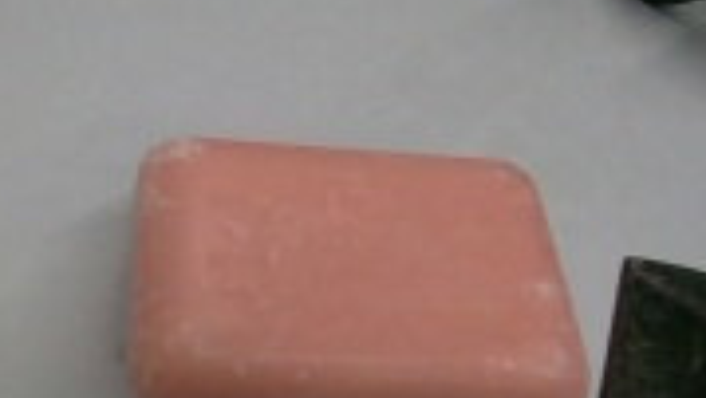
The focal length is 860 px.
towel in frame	N
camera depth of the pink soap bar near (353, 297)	5.7 inches
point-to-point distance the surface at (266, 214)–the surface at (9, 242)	2.2 inches
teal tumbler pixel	No teal tumbler in view
